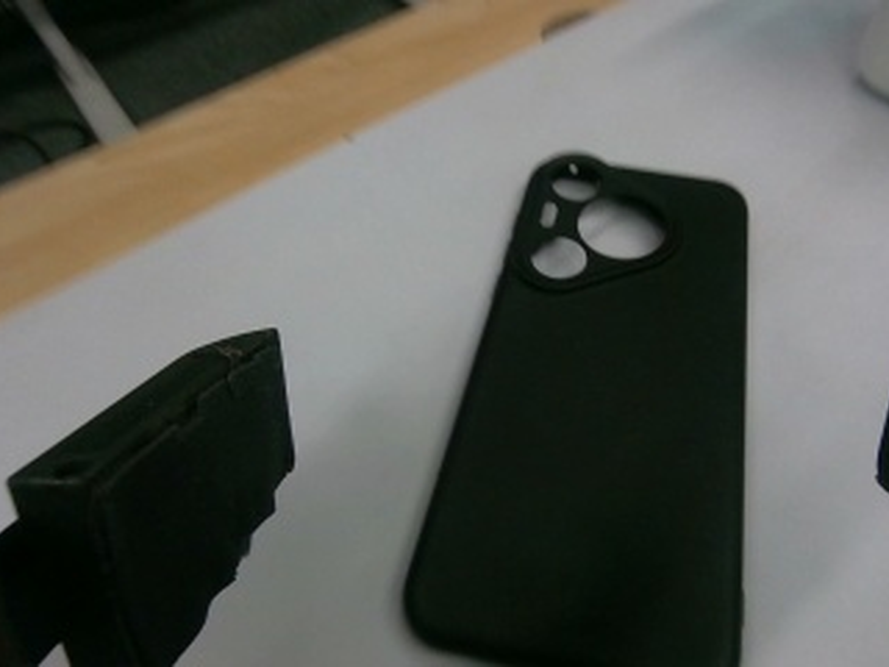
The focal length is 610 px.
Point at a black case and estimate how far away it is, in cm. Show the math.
Position in the image: (607, 418)
Edge pixels: (460, 408), (744, 414)
Apparent size = √((744 - 460)² + (414 - 408)²) = 284 px
Actual size ≈ 7.7 cm
Depth = focal length × actual size / apparent size = 610 × 7.7 / 284 = 16.5 cm
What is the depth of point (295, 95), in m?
0.293
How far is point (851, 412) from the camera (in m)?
0.174
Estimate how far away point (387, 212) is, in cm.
22.0
